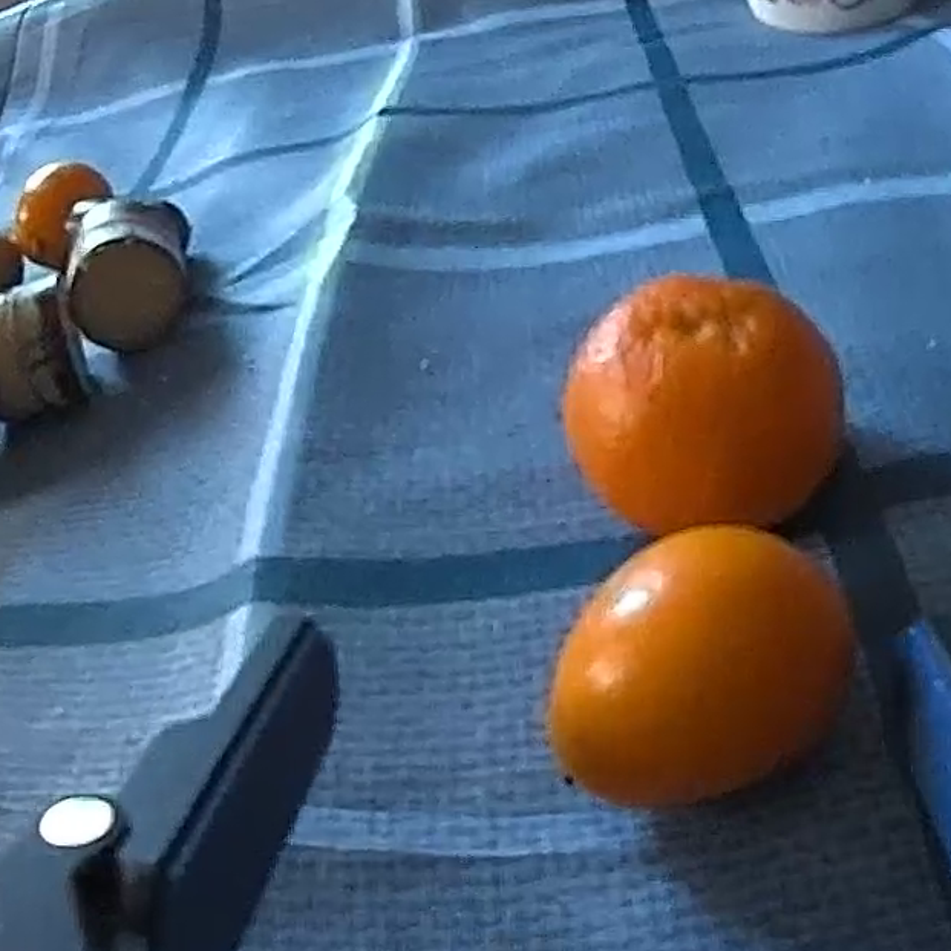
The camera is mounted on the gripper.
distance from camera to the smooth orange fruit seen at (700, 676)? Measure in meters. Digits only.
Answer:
0.105
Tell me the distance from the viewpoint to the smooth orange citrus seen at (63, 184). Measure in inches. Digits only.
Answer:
10.7
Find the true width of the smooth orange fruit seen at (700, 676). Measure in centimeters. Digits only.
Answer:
4.1
